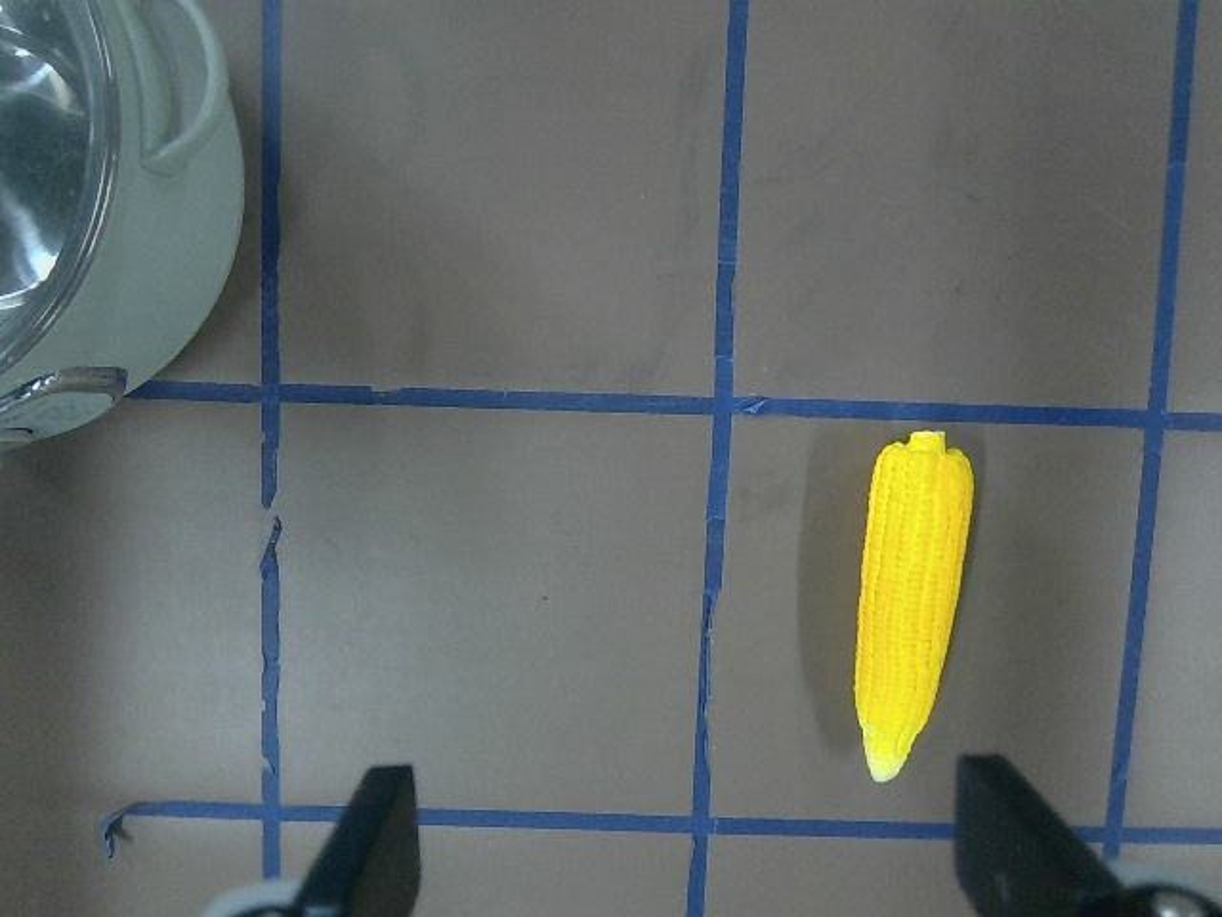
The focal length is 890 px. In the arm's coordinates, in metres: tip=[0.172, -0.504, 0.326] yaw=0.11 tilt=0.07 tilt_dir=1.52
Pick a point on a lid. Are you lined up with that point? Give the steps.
Lid: pixel (58, 86)
Going straight down, the gripper lands at: (636, 544)
Offset right in the image ≈ -0.273 m
Offset up in the image ≈ 0.232 m
Image right, in the arm's axes = (cos(yaw), sin(yaw)) = (cos(0.11), sin(0.11)) = (0.994, 0.110)
Image up, in the arm's axes = (-sin(yaw), cos(yaw)) = (-0.110, 0.994)
Move = offset right * image right + offset up * image up = -0.273 * (0.994, 0.110) + 0.232 * (-0.110, 0.994) = (-0.297, 0.201) m
New position = tip + move = (0.172, -0.504) + (-0.297, 0.201) = (-0.125, -0.303) m
Length of the move = sqrt((-0.297)^2 + 0.201^2) = 0.359 m
Lined up (within 0.02 m)? 0.359 >= 0.02, so no
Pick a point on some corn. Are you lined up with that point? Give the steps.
Corn: pixel (919, 520)
Going straight down, the gripper lands at: (636, 544)
Offset right in the image ≈ 0.141 m
Offset up in the image ≈ 0.016 m
Image right, in the arm's axes = (cos(yaw), sin(yaw)) = (cos(0.11), sin(0.11)) = (0.994, 0.110)
Image up, in the arm's axes = (-sin(yaw), cos(yaw)) = (-0.110, 0.994)
Move = offset right * image right + offset up * image up = 0.141 * (0.994, 0.110) + 0.016 * (-0.110, 0.994) = (0.138, 0.031) m
New position = tip + move = (0.172, -0.504) + (0.138, 0.031) = (0.310, -0.473) m
Length of the move = sqrt(0.138^2 + 0.031^2) = 0.141 m
Lined up (within 0.02 m)? 0.141 >= 0.02, so no
